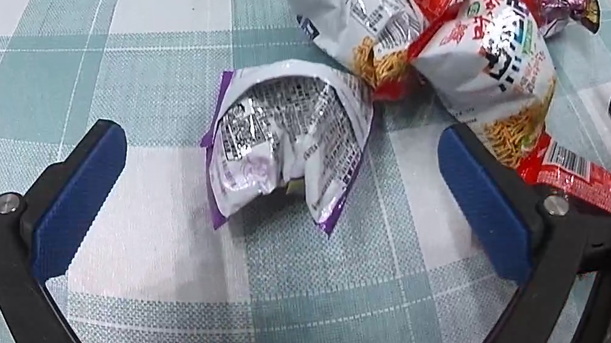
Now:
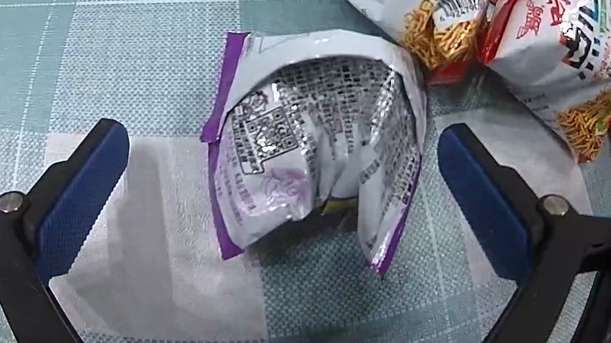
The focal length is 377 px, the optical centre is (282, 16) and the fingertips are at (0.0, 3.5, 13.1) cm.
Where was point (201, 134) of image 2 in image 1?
[201, 142]
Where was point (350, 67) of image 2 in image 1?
[302, 85]
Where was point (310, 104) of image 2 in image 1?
[275, 113]
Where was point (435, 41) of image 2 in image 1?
[375, 68]
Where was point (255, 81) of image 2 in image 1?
[236, 97]
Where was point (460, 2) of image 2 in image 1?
[395, 37]
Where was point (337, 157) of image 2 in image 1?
[295, 151]
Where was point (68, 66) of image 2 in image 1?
[99, 96]
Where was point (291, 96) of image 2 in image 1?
[261, 106]
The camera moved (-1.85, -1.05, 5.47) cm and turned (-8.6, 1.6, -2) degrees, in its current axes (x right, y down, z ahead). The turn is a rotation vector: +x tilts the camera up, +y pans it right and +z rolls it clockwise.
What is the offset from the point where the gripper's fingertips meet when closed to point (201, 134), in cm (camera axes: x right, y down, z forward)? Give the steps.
Match in image 1: (201, 142)
Lens distortion: too large to triangulate
Estimated depth ≈ 14.3 cm
Right of the camera ≈ -3.2 cm
Down from the camera ≈ 4.7 cm
From the fingertips = (right, down, depth) - fingertips = (-3.2, 4.7, 14.3) - (0.0, 3.5, 13.1) = (-3.2, 1.2, 1.2) cm
Would the fingertips close on that exact spot? maybe
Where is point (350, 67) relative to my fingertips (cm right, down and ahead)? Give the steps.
Match in image 1: (302, 85)
Lens distortion: small
Corrected for the turn = (302, 85) rotated by (8.6, -1.6, 2) degrees = (290, 28)
Disparity in x = 290 - 350 = -60 px
Pixels from centre = 290 - 282 = 8 px
Depth = (focal length × move right - pixels from centre × move ahead) / disparity = (377 × (-1.85) - 8 × 5.47) / (-60) = (-697.45 - 43.76) / (-60) = -741.21 / (-60) = 12.4 cm
Right of the camera = (x - centre x) × depth / focal length = (350 - 282) × 12.4 / 377 = 2.2 cm
Down from the camera = (y - centre y) × depth / focal length = (67 - 16) × 12.4 / 377 = 1.7 cm
From the fingertips = (right, down, depth) - fingertips = (2.2, 1.7, 12.4) - (0.0, 3.5, 13.1) = (2.2, -1.8, -0.7) cm
Would the fingertips close on that exact spot? no
